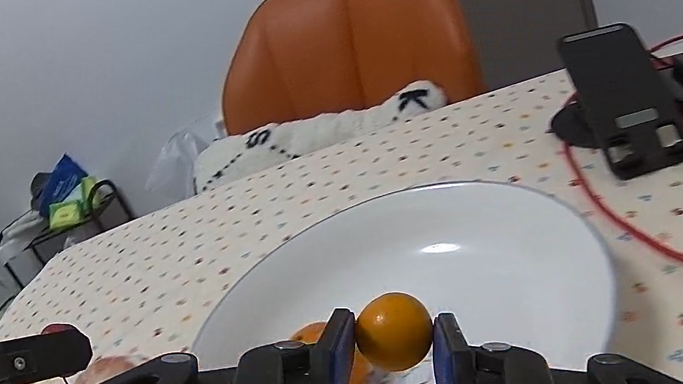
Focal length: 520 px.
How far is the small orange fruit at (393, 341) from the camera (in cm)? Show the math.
Actual span: about 2.0 cm
Edge pixels: (393, 292), (393, 371)
Span in pixels = 371 - 292 = 79 px
Distance = focal length * actual span / span in pixels = 520 * 2.0 / 79 = 13.2 cm
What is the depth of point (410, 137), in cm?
48.6
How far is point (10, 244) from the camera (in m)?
1.637
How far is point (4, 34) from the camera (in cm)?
151.1
